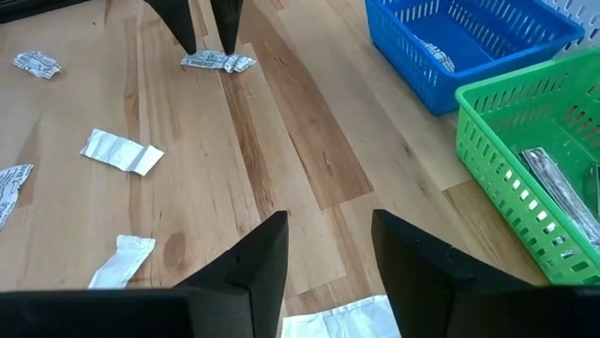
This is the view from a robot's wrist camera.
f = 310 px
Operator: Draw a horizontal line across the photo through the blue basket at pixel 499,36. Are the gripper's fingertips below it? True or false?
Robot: true
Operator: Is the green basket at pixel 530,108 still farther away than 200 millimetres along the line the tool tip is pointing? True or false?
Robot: false
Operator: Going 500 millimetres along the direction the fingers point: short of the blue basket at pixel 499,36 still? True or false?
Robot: false
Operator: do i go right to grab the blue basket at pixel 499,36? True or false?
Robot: true
